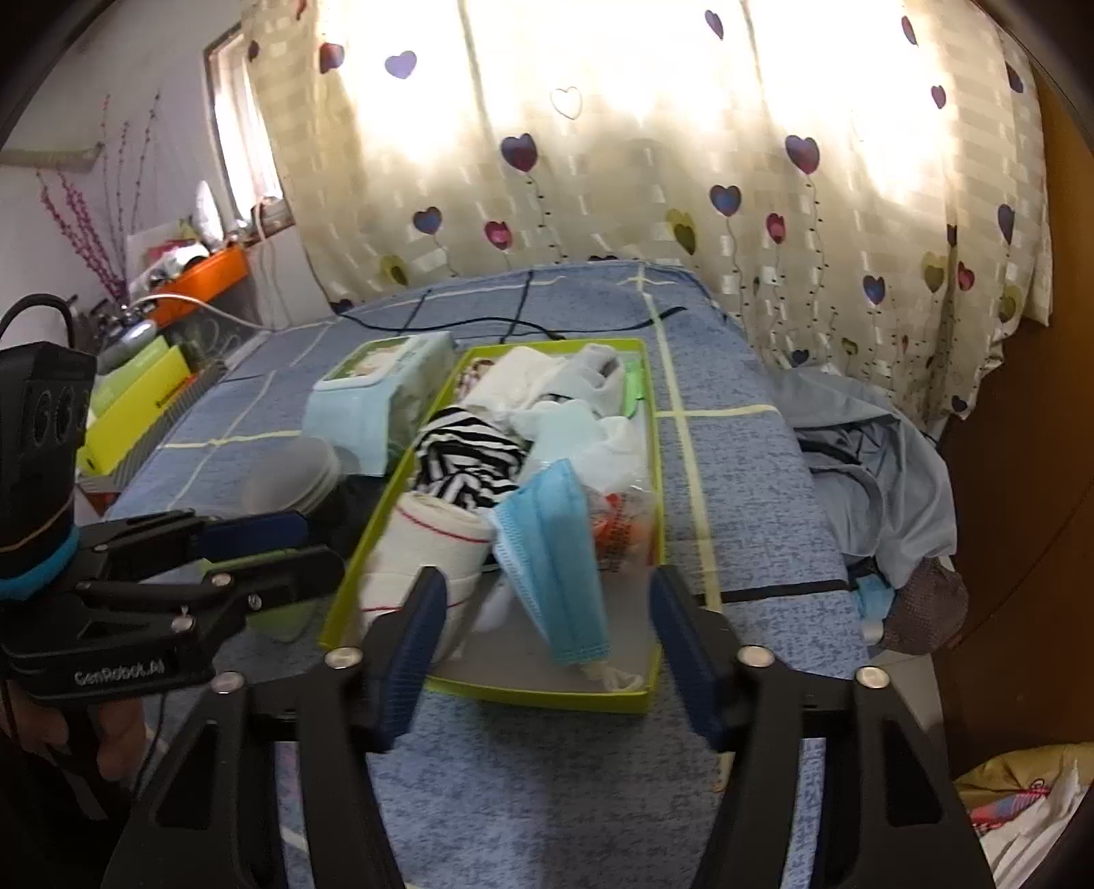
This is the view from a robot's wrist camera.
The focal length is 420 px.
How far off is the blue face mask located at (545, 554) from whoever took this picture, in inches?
7 inches

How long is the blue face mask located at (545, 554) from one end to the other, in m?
0.08 metres

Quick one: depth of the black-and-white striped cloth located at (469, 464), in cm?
23 centimetres

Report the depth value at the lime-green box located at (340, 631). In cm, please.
18 centimetres

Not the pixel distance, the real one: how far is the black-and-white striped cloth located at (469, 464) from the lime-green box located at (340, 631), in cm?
11 centimetres

